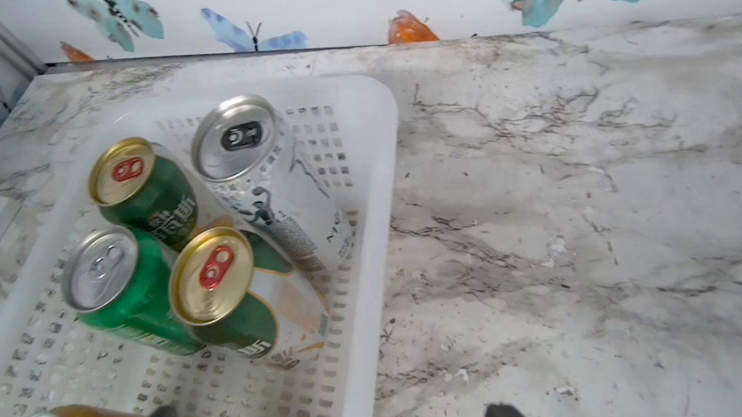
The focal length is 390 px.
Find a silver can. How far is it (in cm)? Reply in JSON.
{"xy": [252, 164], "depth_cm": 20.5}
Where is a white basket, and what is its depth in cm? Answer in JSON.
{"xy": [49, 364], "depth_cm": 28.2}
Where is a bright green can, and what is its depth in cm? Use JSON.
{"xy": [120, 264], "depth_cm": 24.5}
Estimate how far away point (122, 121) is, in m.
0.333
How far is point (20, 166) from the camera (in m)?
0.538
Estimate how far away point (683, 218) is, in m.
0.269
